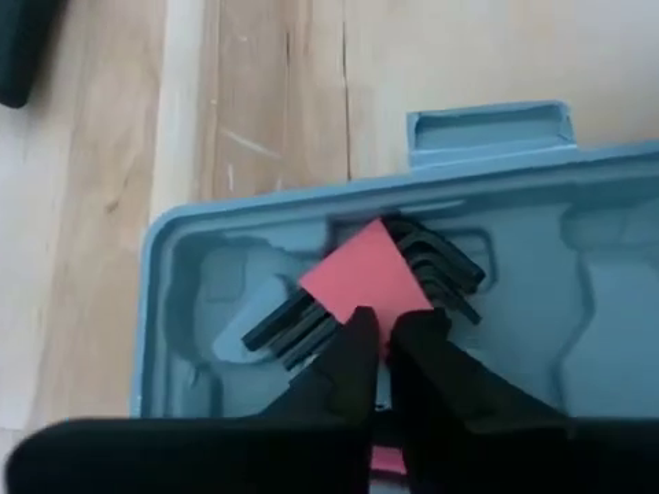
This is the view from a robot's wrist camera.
For this photo, is the spot at (341,353) or the spot at (301,314) closer to the camera? Answer: the spot at (341,353)
Does the camera see the spot at (110,92) at a greater distance than the red holder at (363,276)? Return a boolean. Answer: true
So how far away from us is the spot at (295,281) in this picture? A rough figure will do. Answer: 12 cm
Depth estimate for the spot at (494,395), please. A rough figure will do. Answer: 6 cm
